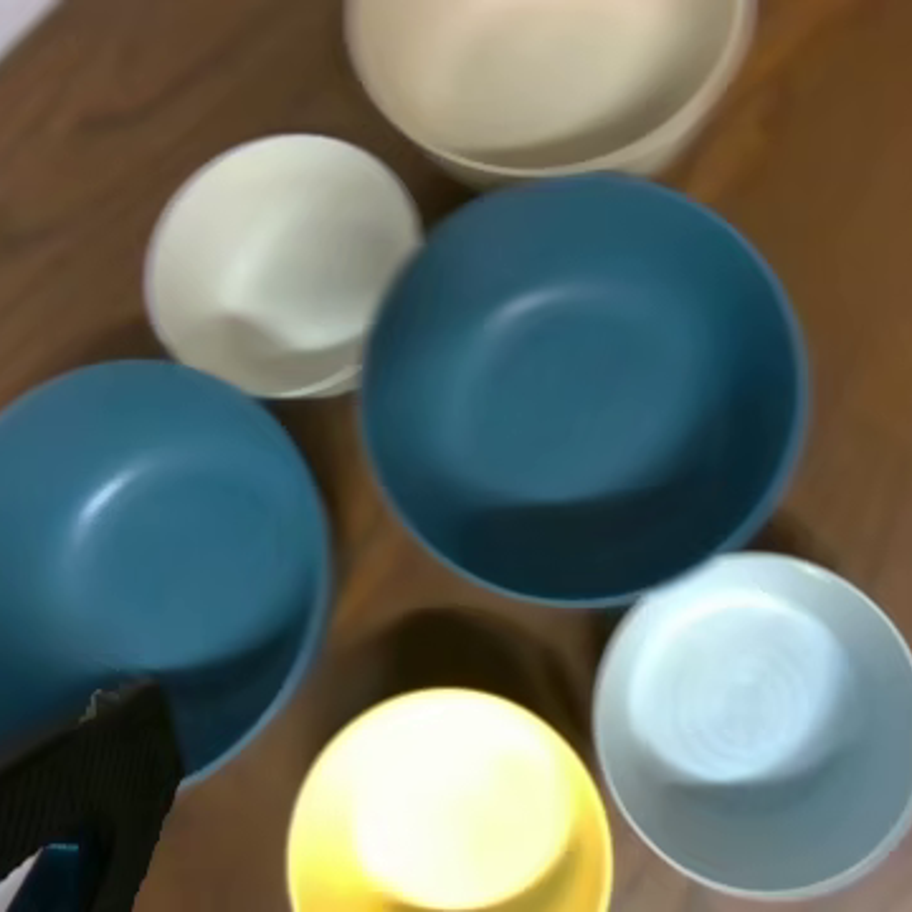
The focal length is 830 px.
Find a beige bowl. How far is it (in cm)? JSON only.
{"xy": [533, 87], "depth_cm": 40.4}
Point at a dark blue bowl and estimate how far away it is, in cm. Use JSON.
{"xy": [583, 376], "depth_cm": 37.2}
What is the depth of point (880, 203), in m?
0.377
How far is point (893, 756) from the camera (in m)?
0.312
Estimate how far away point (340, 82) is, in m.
0.416
